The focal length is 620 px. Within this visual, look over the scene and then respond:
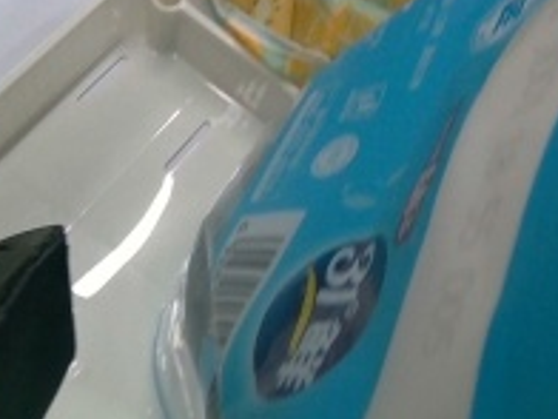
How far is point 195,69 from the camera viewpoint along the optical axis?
12.69 inches

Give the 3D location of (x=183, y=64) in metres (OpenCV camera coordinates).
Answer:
(-0.050, -0.076, 0.322)

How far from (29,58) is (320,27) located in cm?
13.0

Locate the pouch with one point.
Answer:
(493,252)

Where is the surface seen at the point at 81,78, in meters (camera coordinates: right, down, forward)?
(-0.100, -0.066, 0.306)

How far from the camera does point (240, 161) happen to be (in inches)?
12.46

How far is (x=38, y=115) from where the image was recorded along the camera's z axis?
29.3cm

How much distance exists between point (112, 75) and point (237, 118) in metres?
0.068

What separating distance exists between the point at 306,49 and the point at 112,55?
0.104 meters

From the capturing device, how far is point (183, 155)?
0.309 meters

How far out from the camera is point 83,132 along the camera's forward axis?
11.74 inches

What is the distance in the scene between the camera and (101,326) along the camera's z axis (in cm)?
27.4

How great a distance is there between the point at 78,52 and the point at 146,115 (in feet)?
0.145

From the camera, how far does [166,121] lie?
312mm

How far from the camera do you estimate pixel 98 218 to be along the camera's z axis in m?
0.288
